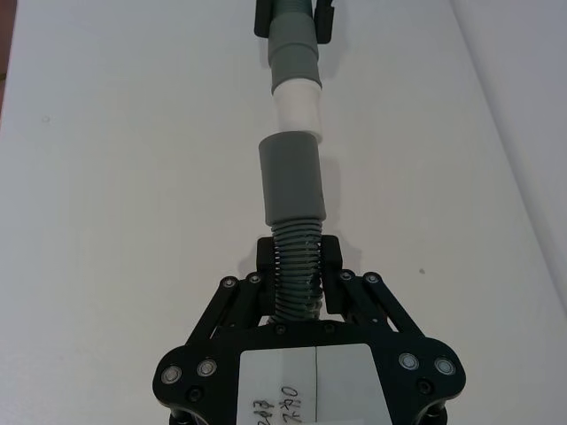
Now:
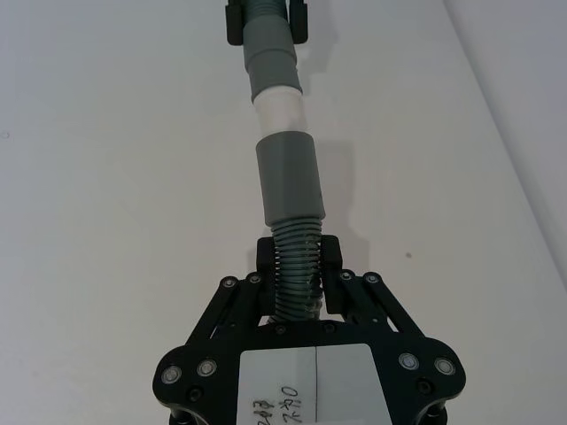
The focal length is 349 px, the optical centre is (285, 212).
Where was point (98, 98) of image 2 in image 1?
[143, 91]
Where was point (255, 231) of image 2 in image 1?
hidden
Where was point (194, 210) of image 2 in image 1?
[230, 207]
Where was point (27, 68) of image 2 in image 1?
[76, 56]
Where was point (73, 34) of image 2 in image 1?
[122, 28]
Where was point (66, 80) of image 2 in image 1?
[113, 70]
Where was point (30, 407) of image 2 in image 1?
[62, 387]
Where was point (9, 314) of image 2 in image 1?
[45, 293]
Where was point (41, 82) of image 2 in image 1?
[89, 71]
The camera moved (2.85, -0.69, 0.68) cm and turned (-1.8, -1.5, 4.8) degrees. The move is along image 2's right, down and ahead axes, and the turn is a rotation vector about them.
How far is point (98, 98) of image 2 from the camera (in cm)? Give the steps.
In image 1: (143, 91)
Lens distortion: small
Corrected for the turn = (143, 91) rotated by (1.8, 1.5, -4.8) degrees = (142, 92)
Shift in x = 142 − 98 = 44 px
Pixels from centre = 142 − 285 = -143 px
Depth = (focal length × move right − pixels from centre × move ahead) ÷ shift = (349 × 2.85 − (-143) × 0.68) ÷ 44 = (994.65 − (-97.24)) ÷ 44 = 1091.89 ÷ 44 = 24.8 cm
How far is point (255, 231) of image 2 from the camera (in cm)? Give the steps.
In image 1: hidden, so can't triangulate
Depth by eye ≈ 22.9 cm
